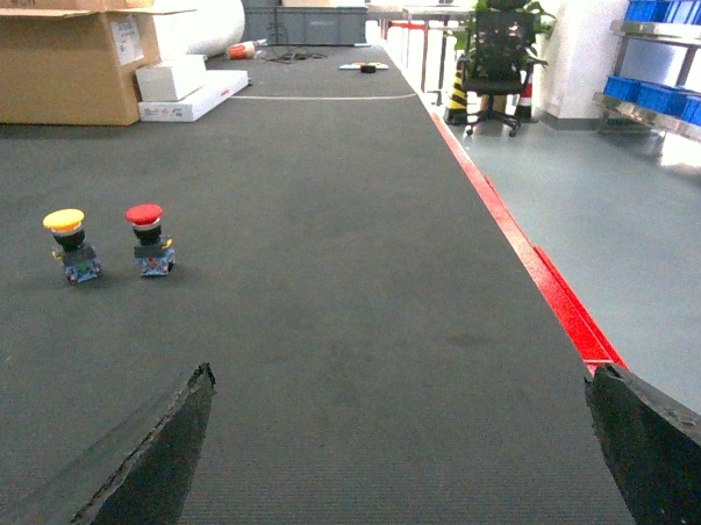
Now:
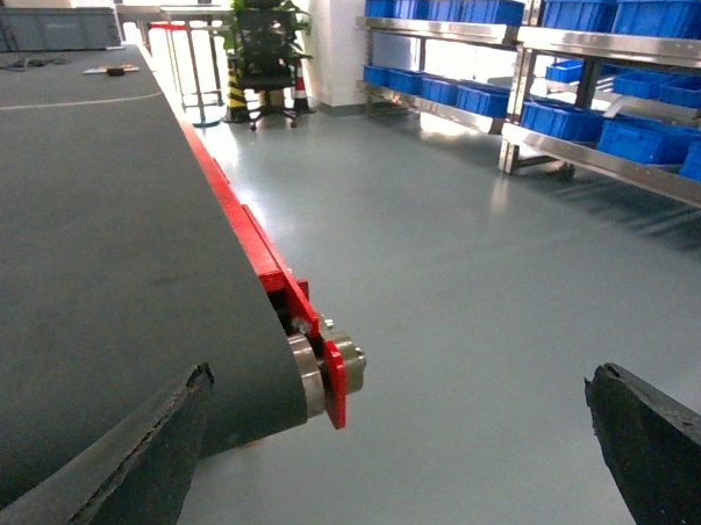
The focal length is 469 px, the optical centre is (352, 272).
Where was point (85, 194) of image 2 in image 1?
[359, 202]
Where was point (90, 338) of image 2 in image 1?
[393, 402]
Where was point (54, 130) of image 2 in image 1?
[321, 125]
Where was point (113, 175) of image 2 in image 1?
[383, 184]
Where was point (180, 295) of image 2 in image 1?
[488, 366]
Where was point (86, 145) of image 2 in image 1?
[352, 145]
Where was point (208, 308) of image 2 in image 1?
[529, 396]
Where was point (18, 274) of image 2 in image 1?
[308, 290]
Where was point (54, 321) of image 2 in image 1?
[351, 364]
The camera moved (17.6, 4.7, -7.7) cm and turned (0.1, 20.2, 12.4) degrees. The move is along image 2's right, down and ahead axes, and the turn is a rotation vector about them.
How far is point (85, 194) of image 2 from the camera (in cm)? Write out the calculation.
In image 1: (359, 202)
Lens distortion: small
With the camera's turn undone = (359, 202) rotated by (-0.1, -20.2, -12.4) degrees = (172, 217)
Disparity in x = 172 - 85 = 87 px
Pixels from centre = 172 - 352 = -180 px
Depth = (focal length * move right - pixels from centre * move ahead) / disparity = (469 * 17.6 - (-180) * (-7.7)) / 87 = (8254.4 - 1386) / 87 = 6868.4 / 87 = 78.9 cm
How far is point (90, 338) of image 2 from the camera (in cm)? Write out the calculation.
In image 1: (393, 402)
Lens distortion: small
With the camera's turn undone = (393, 402) rotated by (-0.1, -20.2, -12.4) degrees = (254, 412)
Disparity in x = 254 - 90 = 164 px
Pixels from centre = 254 - 352 = -98 px
Depth = (focal length * move right - pixels from centre * move ahead) / disparity = (469 * 17.6 - (-98) * (-7.7)) / 164 = (8254.4 - 754.6) / 164 = 7499.8 / 164 = 45.7 cm
